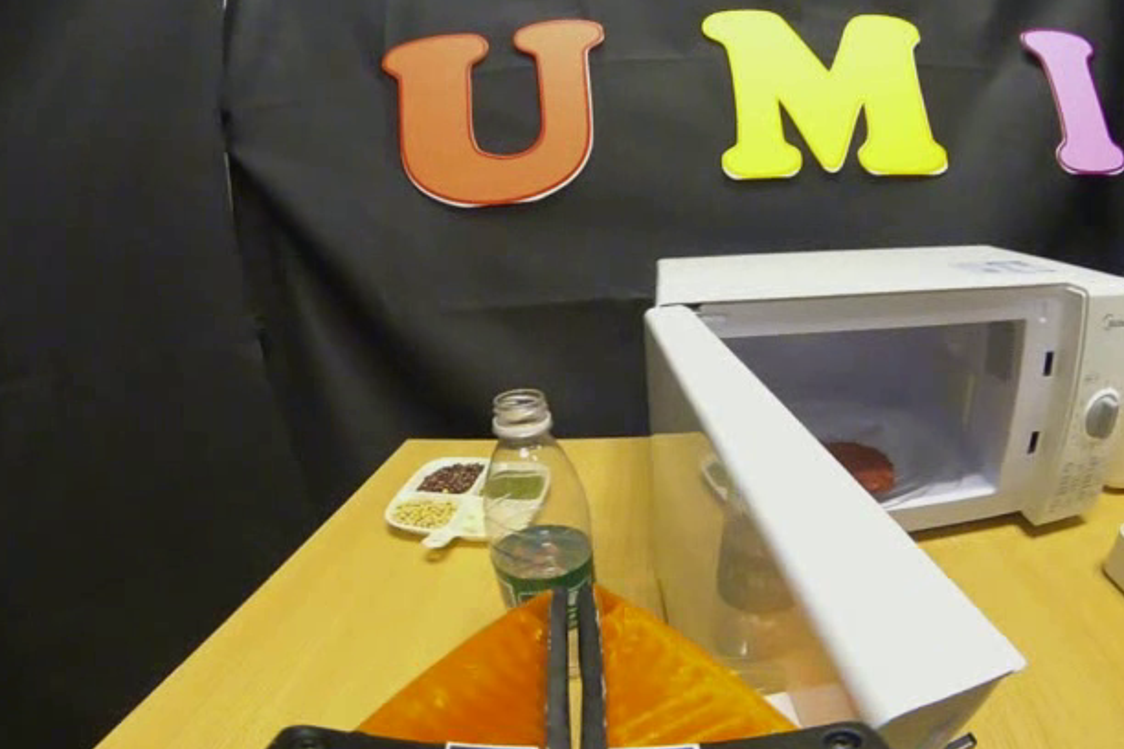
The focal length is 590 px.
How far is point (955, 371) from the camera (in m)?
0.474
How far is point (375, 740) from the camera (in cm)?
6.5
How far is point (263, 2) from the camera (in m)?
0.655
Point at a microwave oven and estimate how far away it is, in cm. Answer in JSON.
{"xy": [933, 358], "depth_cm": 51.7}
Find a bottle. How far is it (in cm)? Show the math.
Location: (533, 496)
Endpoints: (486, 511), (589, 503)
Apparent span = sqrt((589 - 486)**2 + (511 - 503)**2) = 103 px
Real span ~ 5.5 cm
Distance = focal length * real span / apparent span = 590 * 5.5 / 103 = 31.5 cm
